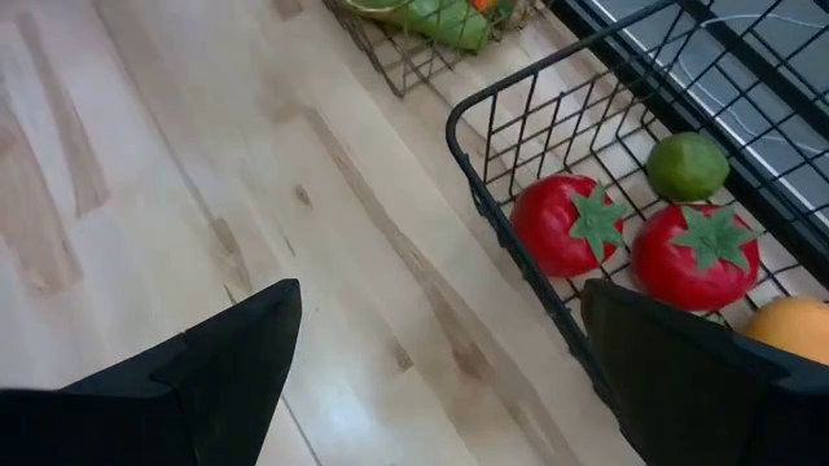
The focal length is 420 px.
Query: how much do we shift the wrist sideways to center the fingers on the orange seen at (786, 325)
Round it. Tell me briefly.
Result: Probably 0.21 meters to the right.
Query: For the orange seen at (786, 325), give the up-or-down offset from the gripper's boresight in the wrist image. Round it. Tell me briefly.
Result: 0.08 meters down in the wrist view.
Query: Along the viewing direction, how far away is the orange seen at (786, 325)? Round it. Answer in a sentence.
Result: The orange seen at (786, 325) sits about 0.25 meters away.
